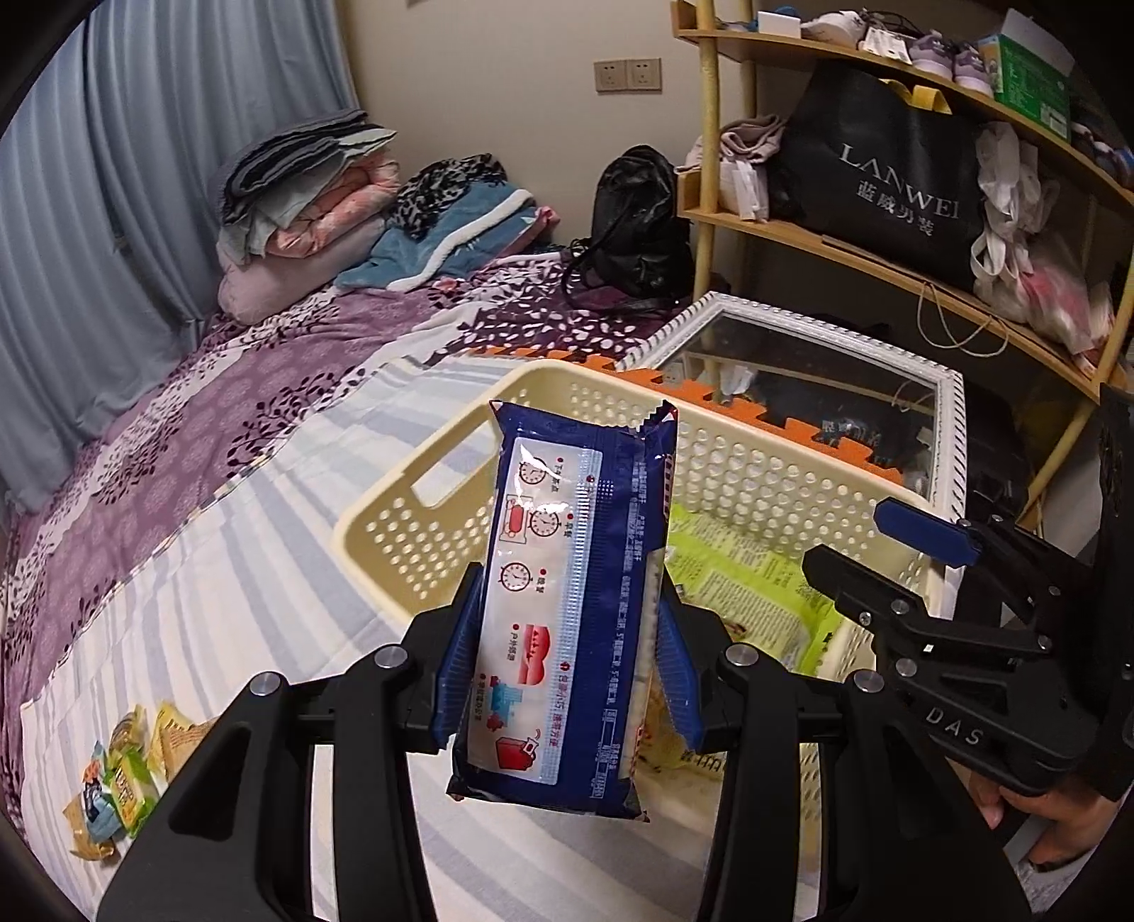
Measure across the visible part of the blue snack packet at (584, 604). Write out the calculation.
Actual span ≈ 4.0 cm
Edge pixels: (482, 595), (657, 611)
Apparent span = √((657 - 482)² + (611 - 595)²) = 176 px
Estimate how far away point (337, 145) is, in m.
0.841
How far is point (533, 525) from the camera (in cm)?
10.1
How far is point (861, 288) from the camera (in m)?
0.683
